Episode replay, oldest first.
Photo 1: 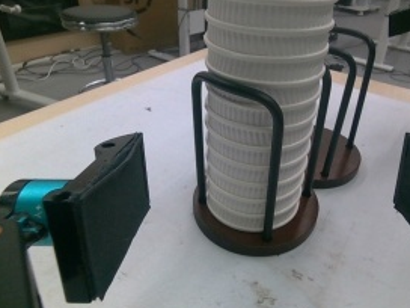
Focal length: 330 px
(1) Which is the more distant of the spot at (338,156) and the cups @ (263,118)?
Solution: the spot at (338,156)
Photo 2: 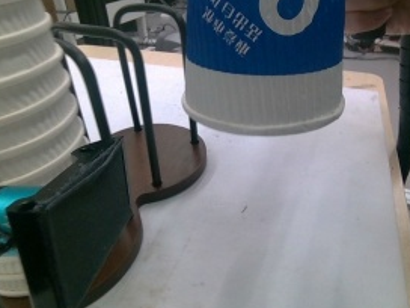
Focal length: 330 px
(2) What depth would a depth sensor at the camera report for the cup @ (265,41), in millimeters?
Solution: approximately 113mm
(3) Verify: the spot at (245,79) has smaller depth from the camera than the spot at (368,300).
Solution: yep
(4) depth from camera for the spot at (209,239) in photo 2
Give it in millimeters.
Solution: approximately 231mm
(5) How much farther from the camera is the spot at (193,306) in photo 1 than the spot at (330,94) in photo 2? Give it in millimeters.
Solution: 88mm
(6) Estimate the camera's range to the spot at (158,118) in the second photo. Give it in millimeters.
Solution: approximately 380mm
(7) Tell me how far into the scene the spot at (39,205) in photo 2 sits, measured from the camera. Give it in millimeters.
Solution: approximately 65mm
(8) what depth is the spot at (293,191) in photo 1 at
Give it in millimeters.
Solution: approximately 235mm
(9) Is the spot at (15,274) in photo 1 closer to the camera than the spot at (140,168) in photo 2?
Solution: yep
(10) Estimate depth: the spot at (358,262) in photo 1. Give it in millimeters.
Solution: approximately 235mm
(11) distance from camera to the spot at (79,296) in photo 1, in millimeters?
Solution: approximately 73mm
